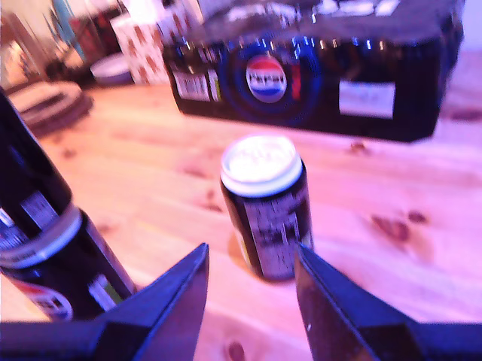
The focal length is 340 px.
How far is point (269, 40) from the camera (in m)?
0.427
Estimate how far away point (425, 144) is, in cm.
39.5
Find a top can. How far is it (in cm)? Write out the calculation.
Location: (261, 165)
Edges: (221, 166), (302, 166)
Size in the image = 302 - 221 = 81 px
Physical size ≈ 5.7 cm
Depth = focal length × physical size / size in the image = 340 × 5.7 / 81 = 23.9 cm
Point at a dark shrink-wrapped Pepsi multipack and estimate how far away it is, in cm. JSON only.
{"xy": [360, 68], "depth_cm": 37.6}
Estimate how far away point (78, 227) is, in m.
0.244
